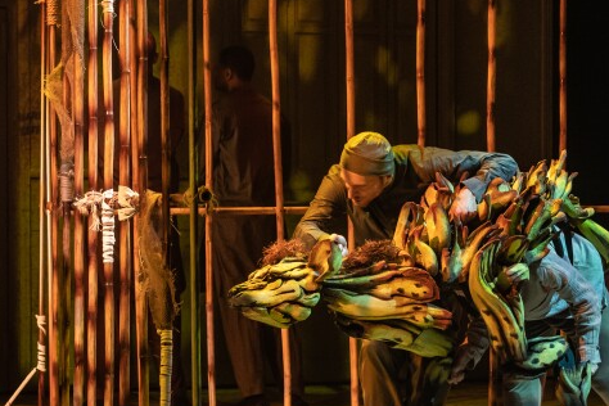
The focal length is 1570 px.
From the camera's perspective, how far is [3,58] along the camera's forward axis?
7.62 meters

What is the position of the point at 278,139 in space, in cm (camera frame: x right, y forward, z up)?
(-10, 586, 24)

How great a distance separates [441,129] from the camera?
26.9ft

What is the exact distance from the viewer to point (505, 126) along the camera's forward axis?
8324mm

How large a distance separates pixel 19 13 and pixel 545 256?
3532mm

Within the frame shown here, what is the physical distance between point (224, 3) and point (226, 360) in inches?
70.8

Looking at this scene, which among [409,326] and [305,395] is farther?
[305,395]

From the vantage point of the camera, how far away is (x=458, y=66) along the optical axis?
27.2ft

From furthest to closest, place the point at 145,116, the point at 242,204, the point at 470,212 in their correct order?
the point at 242,204 > the point at 470,212 > the point at 145,116

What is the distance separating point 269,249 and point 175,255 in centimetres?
42

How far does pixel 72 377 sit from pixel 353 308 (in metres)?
1.06

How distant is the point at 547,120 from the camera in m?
8.37

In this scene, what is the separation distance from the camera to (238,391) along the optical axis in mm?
8000

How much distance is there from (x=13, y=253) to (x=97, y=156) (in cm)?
306

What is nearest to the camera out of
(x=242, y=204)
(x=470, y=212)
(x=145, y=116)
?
(x=145, y=116)

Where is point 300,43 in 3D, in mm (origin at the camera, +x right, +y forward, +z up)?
(-23, 8000, 814)

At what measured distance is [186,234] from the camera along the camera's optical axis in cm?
771

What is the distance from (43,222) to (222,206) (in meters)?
1.87

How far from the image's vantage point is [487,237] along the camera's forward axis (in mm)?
4883

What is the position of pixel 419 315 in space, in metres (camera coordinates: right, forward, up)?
(0.35, 4.81, -0.34)

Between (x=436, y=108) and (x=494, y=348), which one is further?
(x=436, y=108)

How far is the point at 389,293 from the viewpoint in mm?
4791

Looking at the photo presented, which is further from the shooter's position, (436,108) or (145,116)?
(436,108)
